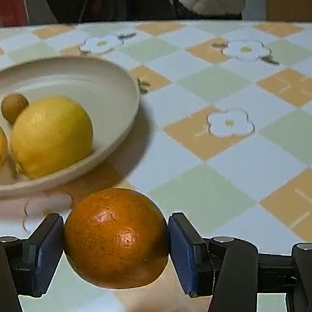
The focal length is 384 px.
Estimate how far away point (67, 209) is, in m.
0.267
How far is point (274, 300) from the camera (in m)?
0.179
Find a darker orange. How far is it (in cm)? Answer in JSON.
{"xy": [115, 239], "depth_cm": 12.8}
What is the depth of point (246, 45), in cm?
42.4
